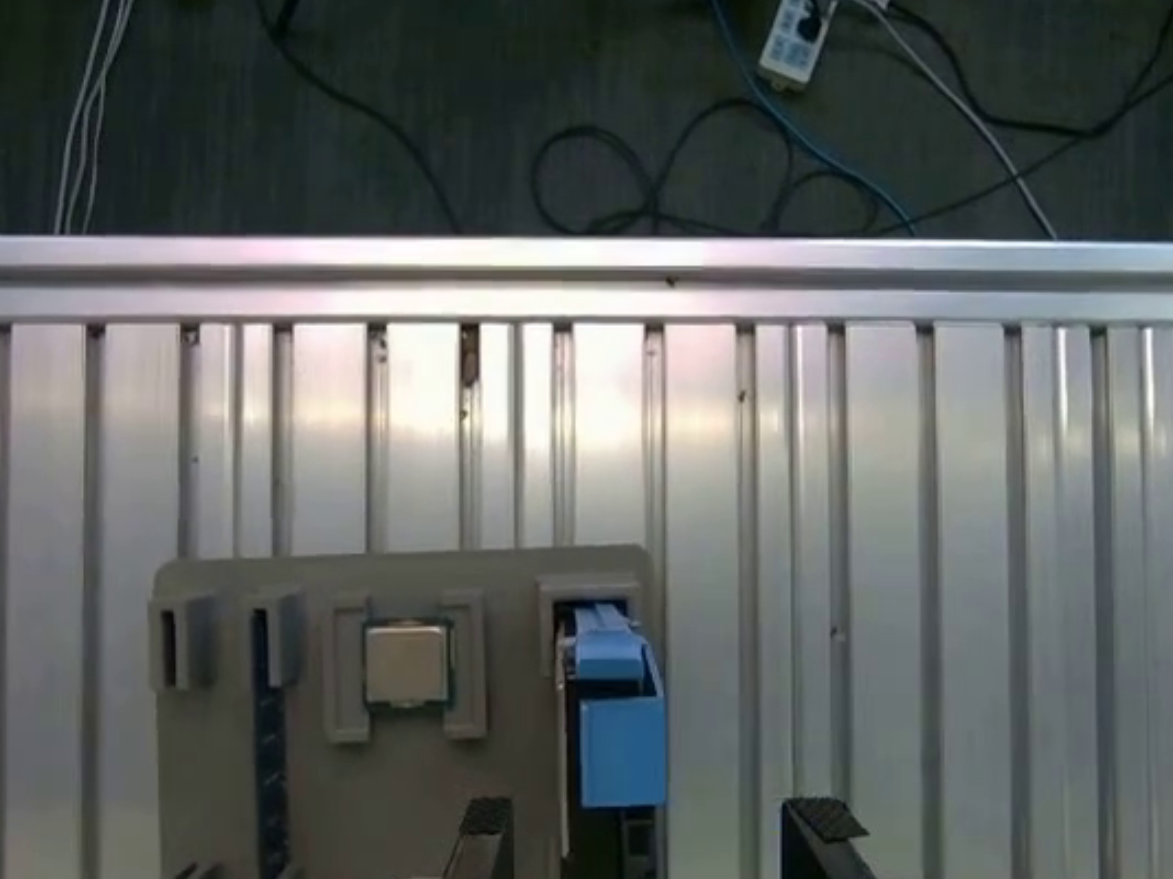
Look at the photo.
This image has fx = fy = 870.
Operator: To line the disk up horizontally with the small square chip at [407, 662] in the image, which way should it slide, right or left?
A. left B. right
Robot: A
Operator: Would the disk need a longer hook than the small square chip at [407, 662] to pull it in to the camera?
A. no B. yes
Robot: A
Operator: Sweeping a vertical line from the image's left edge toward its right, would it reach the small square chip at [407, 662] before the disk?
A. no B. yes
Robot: B
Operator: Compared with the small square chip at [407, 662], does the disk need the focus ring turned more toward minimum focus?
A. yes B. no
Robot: A
